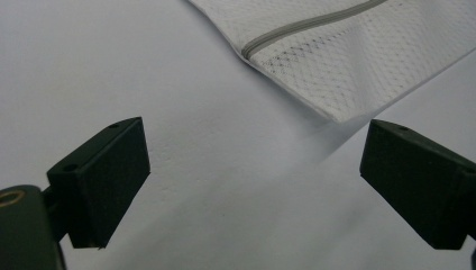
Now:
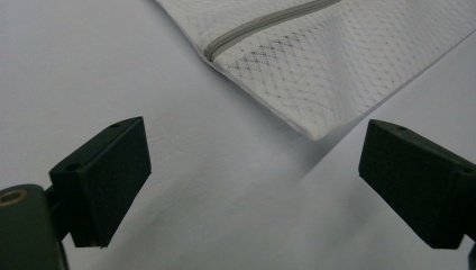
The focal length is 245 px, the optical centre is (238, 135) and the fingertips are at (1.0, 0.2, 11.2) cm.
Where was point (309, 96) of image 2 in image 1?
[334, 89]
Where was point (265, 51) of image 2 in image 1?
[295, 51]
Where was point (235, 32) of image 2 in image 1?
[268, 35]
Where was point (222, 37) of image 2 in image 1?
[258, 39]
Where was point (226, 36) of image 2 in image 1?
[260, 38]
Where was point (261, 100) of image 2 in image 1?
[291, 91]
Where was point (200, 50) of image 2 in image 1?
[237, 49]
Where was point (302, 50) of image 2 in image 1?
[328, 51]
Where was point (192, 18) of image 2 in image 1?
[230, 23]
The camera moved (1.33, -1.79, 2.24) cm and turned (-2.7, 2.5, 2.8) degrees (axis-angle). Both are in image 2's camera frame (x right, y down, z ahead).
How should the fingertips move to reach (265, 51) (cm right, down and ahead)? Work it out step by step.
Same point in image 1: (295, 51)
Lens distortion: small
With the camera's turn undone = (295, 51) rotated by (2.7, -2.5, -2.8) degrees = (280, 36)
Disparity in x = 280 - 265 = 15 px
Pixels from centre = 280 - 238 = 42 px
Depth = (focal length · move right - pixels from centre · move ahead) / disparity = (245 · 1.33 - 42 · 2.24) / 15 = (325.85 - 94.08) / 15 = 231.77 / 15 = 15.5 cm
Right of the camera = (x - centre x) · depth / focal length = (265 - 238) · 15.5 / 245 = 1.7 cm
Down from the camera = (y - centre y) · depth / focal length = (51 - 135) · 15.5 / 245 = -5.3 cm
Offset = (right, down, depth) - fingertips = (1.7, -5.3, 15.5) - (1.0, 0.2, 11.2) = (0.7, -5.5, 4.3) cm
If I closed now, would that point be between the fingertips? no
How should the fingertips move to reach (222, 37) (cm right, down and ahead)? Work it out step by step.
Same point in image 1: (258, 39)
Lens distortion: small
With the camera's turn undone = (258, 39) rotated by (2.7, -2.5, -2.8) degrees = (242, 25)
Disparity in x = 242 - 222 = 20 px
Pixels from centre = 242 - 238 = 4 px
Depth = (focal length · move right - pixels from centre · move ahead) / disparity = (245 · 1.33 - 4 · 2.24) / 20 = (325.85 - 8.96) / 20 = 316.89 / 20 = 15.8 cm
Right of the camera = (x - centre x) · depth / focal length = (222 - 238) · 15.8 / 245 = -1.0 cm
Down from the camera = (y - centre y) · depth / focal length = (37 - 135) · 15.8 / 245 = -6.3 cm
Offset = (right, down, depth) - fingertips = (-1.0, -6.3, 15.8) - (1.0, 0.2, 11.2) = (-2.0, -6.5, 4.6) cm
If I closed now, would that point be between the fingertips? no
